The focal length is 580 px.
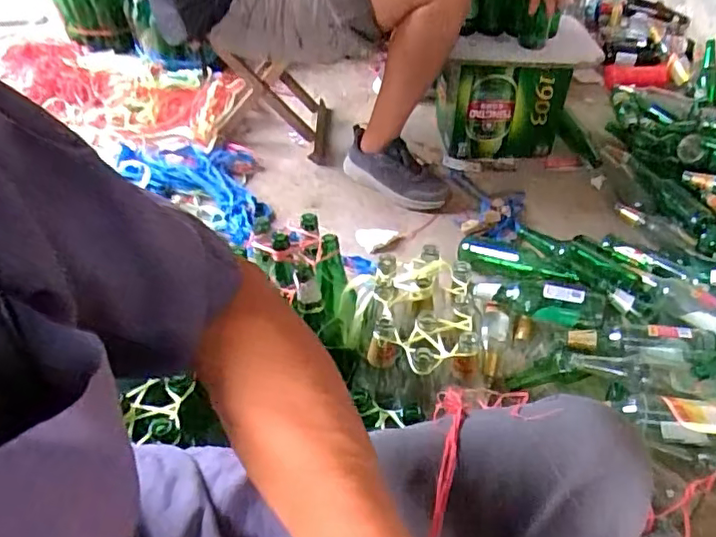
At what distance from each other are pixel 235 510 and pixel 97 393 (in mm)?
220

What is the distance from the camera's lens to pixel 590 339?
921 millimetres

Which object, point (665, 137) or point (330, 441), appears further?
point (665, 137)

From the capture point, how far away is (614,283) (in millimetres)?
1015

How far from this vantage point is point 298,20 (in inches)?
45.25

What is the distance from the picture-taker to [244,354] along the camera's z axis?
333 millimetres

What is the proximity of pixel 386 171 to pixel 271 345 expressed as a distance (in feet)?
3.401

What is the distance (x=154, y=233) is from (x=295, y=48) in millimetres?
1000

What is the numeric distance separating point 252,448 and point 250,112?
1.300 meters

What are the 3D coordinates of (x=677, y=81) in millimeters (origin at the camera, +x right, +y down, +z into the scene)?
(1015, -596, 1728)

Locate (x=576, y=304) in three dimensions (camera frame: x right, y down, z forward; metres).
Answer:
(0.383, 0.063, 0.962)

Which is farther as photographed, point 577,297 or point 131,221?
point 577,297

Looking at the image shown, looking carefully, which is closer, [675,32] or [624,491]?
[624,491]

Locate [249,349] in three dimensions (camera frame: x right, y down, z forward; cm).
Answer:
(-5.8, 4.6, 33.4)

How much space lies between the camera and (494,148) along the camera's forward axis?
57.12 inches

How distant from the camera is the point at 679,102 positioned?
1.593 m

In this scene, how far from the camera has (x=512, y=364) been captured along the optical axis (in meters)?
0.992

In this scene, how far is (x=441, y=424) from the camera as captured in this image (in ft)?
1.397

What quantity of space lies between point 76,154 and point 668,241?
1.232 m

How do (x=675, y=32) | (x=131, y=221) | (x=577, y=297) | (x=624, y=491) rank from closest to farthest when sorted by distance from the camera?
(x=131, y=221) → (x=624, y=491) → (x=577, y=297) → (x=675, y=32)

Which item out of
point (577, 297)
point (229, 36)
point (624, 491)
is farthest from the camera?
point (229, 36)

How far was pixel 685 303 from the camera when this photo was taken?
960 millimetres

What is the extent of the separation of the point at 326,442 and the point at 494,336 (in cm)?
75.1
